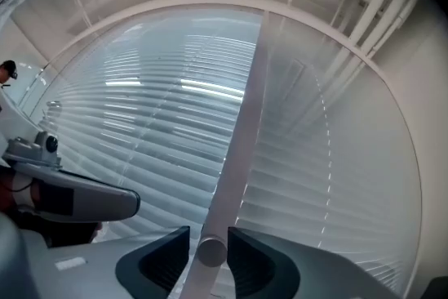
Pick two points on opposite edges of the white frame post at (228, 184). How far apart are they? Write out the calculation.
Physical size ≈ 3.5 cm
Endpoints: (217, 181), (244, 189)
Size in pixels = sqrt((244 - 217)^2 + (189 - 181)^2) = 28 px
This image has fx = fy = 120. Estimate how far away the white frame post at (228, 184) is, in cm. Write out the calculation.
Distance from the camera = focal length * physical size / size in pixels = 120 * 3.5 / 28 = 15.0 cm
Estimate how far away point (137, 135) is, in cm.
20.2
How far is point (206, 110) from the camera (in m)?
0.207
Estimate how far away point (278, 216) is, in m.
0.154
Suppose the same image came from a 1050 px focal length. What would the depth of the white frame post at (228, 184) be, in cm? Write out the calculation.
Distance from the camera = focal length * physical size / size in pixels = 1050 * 3.5 / 28 = 131.2 cm
